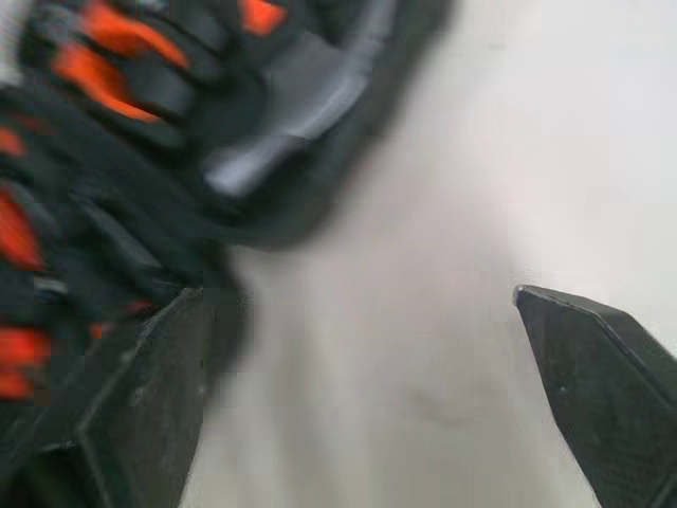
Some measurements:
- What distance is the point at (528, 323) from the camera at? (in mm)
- The camera is 95 mm from the point at (528, 323).
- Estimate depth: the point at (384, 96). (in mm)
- Around 150 mm.
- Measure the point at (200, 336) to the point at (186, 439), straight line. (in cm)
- My estimate is 2 cm.
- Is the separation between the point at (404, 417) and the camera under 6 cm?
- no
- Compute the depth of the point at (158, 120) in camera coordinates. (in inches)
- Maybe 7 in.
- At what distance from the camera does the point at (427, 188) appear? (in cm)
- It's 14 cm away.
